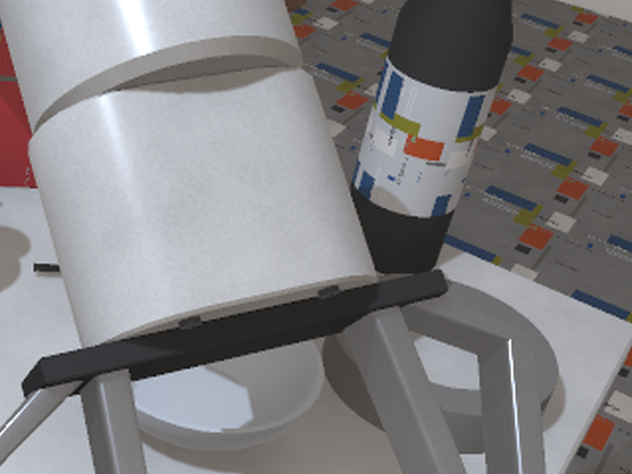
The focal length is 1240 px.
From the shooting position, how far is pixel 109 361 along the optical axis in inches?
10.26

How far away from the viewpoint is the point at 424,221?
694 millimetres

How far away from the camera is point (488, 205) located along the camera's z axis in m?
2.454

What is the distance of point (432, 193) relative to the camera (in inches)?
26.96

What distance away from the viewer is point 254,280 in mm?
268
